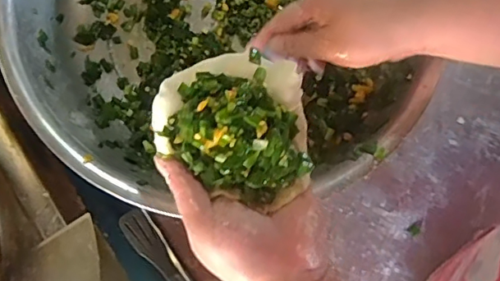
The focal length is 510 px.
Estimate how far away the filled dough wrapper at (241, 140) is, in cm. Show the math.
Edges: (151, 131), (307, 131)
True span ≈ 10.4 cm
Span in pixels = 307 − 151 = 156 px
Distance from the camera = focal length × true span ÷ span in pixels = 510 × 10.4 ÷ 156 = 34.0 cm
